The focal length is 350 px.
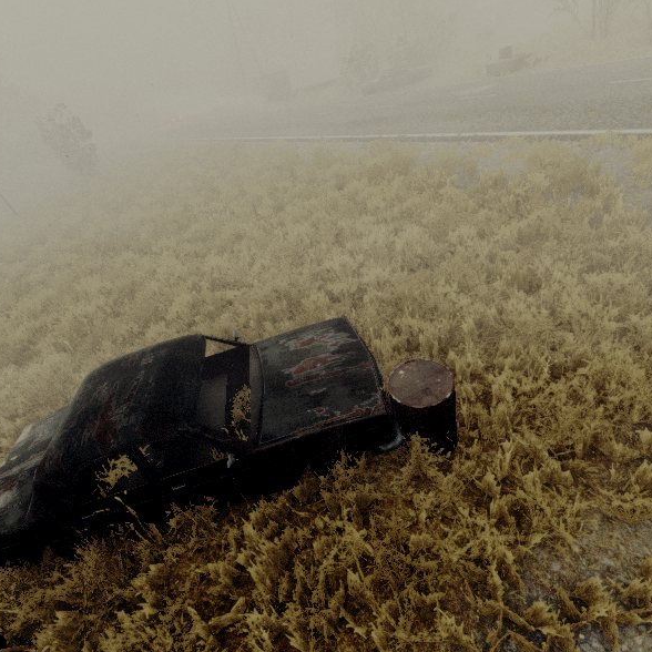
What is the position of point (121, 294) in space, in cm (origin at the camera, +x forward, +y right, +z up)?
(793, -460, 70)

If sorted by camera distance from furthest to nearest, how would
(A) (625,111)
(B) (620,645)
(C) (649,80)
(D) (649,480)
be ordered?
(C) (649,80) > (A) (625,111) > (D) (649,480) > (B) (620,645)

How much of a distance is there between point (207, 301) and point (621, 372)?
19.2ft

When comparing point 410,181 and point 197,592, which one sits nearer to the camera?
point 197,592

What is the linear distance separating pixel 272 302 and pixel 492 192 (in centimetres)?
481

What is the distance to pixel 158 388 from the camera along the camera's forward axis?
316 cm

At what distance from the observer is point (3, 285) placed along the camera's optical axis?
10.0 metres

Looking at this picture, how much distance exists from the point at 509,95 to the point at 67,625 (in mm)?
16188

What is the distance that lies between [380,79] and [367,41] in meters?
7.99

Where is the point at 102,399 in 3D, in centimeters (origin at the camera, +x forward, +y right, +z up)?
(324, -207, -69)

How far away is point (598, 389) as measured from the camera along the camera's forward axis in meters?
3.51

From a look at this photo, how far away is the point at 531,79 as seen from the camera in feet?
44.2

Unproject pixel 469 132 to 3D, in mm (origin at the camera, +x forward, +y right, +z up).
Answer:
(10565, 4189, 5633)

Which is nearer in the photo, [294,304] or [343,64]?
[294,304]

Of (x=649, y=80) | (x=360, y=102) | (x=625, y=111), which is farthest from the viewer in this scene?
(x=360, y=102)

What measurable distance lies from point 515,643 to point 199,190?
15.1 metres

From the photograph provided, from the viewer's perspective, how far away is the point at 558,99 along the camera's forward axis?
410 inches

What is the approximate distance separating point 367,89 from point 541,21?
75.2 feet

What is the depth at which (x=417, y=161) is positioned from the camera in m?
10.3

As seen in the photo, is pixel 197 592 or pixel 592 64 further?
pixel 592 64

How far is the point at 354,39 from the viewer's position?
2894 cm

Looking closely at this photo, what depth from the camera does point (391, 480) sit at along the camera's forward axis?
3.43 m

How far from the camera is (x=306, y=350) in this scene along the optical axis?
12.5 ft
